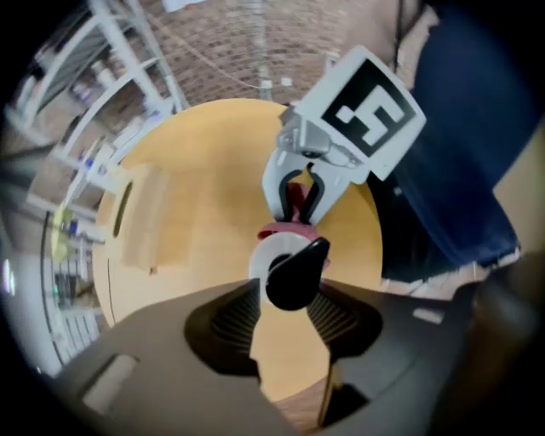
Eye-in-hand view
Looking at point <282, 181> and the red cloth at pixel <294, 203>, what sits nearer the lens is point <282, 181>.
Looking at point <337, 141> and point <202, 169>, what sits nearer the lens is point <337, 141>.
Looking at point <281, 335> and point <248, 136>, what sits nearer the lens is point <281, 335>.
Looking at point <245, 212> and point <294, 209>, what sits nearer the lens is point <294, 209>.
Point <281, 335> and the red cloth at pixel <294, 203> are 234 mm apart.
